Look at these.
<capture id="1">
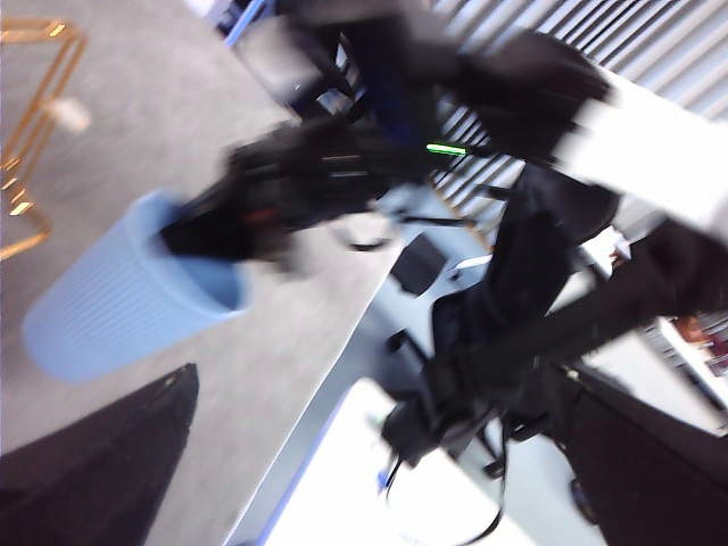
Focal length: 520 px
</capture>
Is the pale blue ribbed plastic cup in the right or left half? Left
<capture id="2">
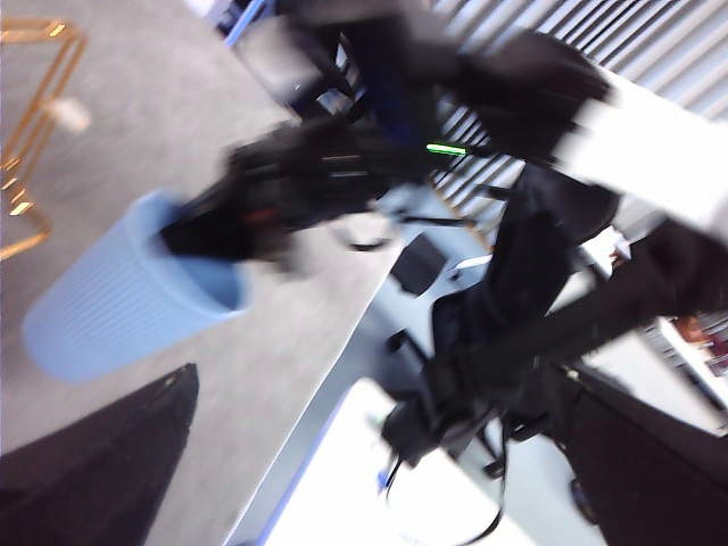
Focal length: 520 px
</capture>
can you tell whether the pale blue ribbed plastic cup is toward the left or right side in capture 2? Left
